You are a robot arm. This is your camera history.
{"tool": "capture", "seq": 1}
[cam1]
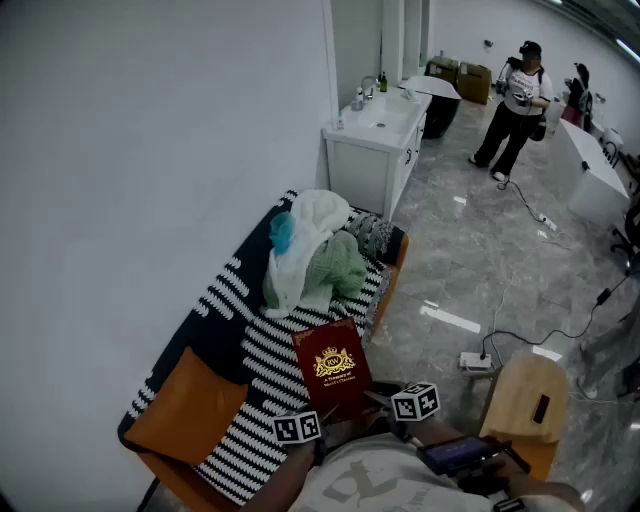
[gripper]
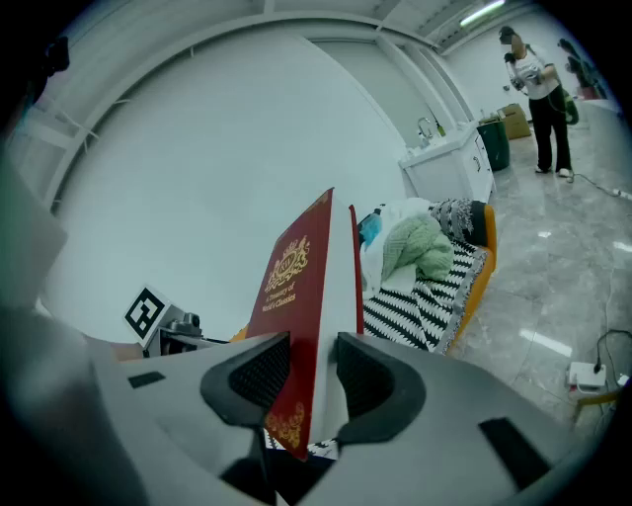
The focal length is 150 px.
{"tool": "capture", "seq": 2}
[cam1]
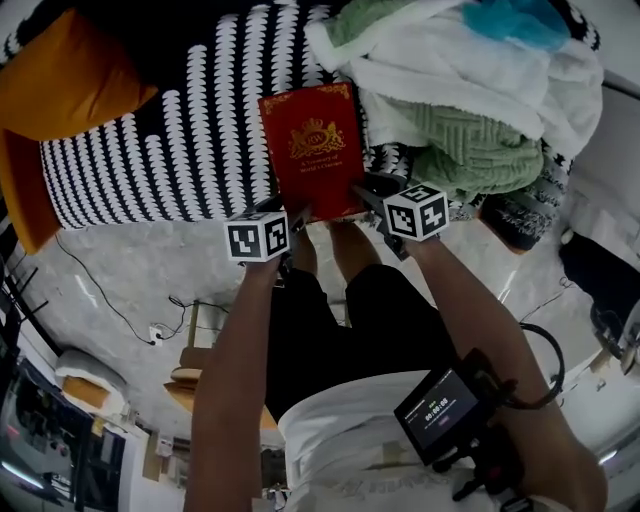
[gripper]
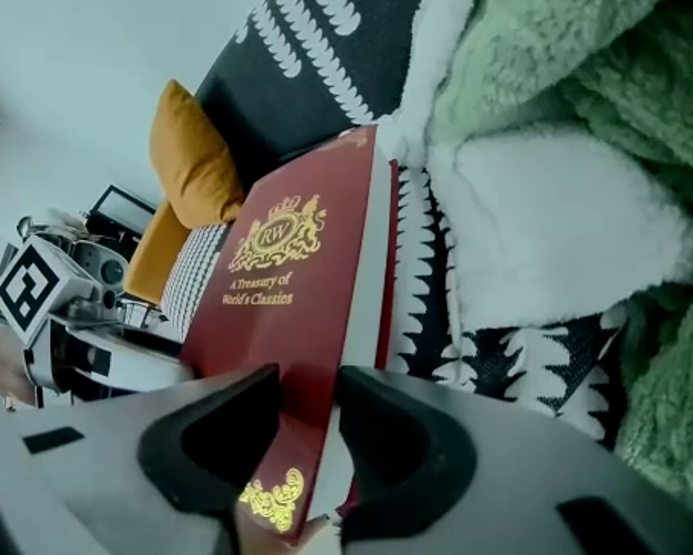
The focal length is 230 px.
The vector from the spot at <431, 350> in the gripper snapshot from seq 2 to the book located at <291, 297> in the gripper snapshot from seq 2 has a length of 11.5cm.
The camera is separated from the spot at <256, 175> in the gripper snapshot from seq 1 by 73.8cm.
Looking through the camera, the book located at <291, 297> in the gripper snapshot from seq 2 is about 12.8cm away.
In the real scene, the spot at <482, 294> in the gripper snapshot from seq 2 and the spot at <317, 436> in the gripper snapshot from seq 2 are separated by 13.1cm, point to point.
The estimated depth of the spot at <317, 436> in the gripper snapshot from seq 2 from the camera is 10.1cm.
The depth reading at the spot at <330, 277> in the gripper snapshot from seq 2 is 12.2cm.
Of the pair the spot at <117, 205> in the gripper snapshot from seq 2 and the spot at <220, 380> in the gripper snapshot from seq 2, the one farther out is the spot at <117, 205> in the gripper snapshot from seq 2.
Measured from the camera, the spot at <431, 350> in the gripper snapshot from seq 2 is 17.3cm away.
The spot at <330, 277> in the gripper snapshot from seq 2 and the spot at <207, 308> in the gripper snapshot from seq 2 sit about 10.8cm from each other.
